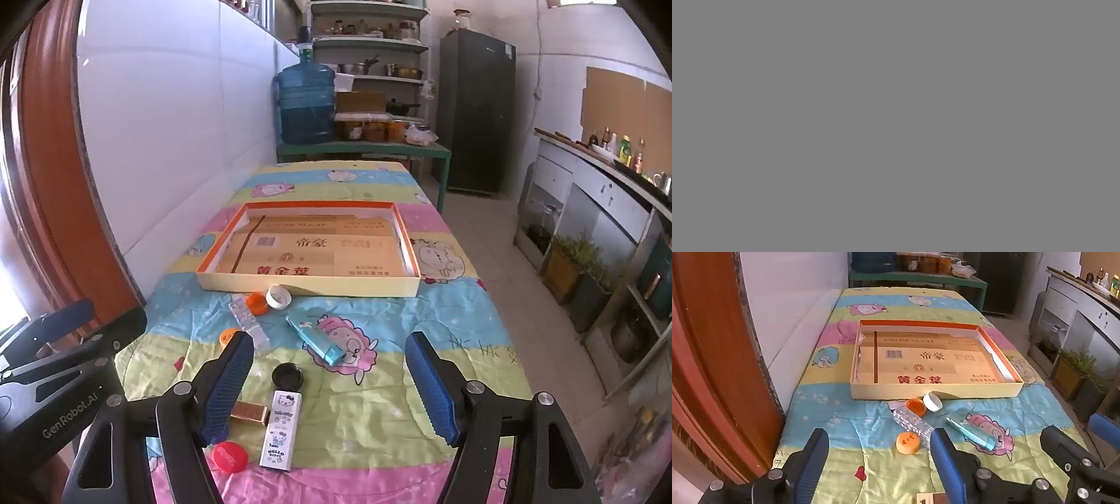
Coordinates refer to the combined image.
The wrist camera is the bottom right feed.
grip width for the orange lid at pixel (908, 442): 3 cm
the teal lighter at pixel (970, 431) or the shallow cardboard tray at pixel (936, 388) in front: the teal lighter
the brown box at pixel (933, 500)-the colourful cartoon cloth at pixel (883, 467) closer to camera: the brown box
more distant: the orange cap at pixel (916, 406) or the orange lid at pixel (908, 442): the orange cap
